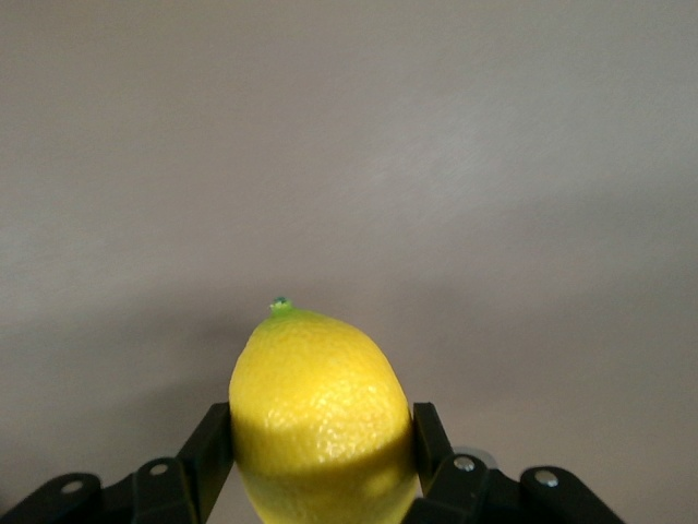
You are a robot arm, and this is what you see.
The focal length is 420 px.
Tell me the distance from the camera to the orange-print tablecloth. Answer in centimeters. Not in this picture
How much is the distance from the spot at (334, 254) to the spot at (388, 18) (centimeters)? Approx. 14.9 cm
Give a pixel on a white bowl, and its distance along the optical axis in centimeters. Not visible
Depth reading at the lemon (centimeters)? Approx. 13.0 cm
